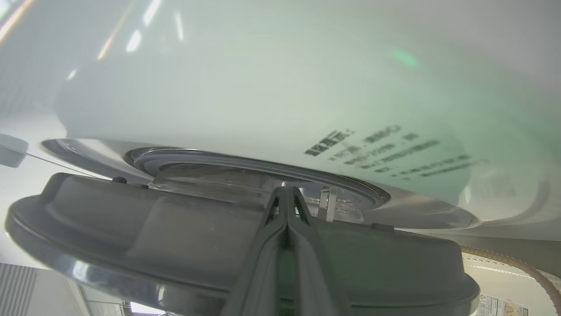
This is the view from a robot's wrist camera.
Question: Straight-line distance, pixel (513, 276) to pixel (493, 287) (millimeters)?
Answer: 45 mm

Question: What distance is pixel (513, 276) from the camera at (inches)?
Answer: 14.3 in

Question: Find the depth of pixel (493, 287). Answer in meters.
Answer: 0.389 m

